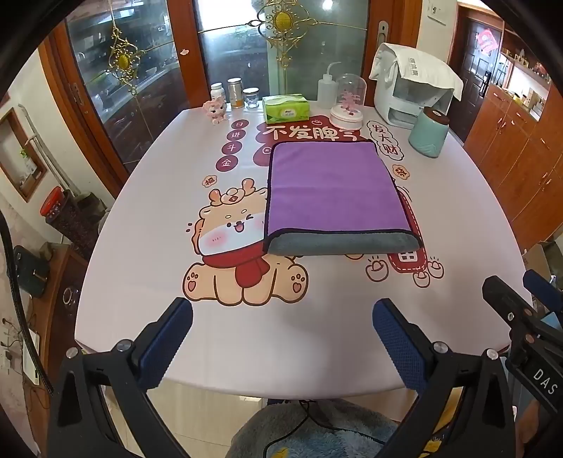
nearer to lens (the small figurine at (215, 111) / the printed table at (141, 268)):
printed table
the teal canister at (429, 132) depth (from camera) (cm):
45
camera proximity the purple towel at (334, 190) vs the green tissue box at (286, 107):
purple towel
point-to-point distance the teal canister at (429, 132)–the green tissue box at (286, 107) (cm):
43
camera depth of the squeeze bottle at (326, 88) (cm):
59
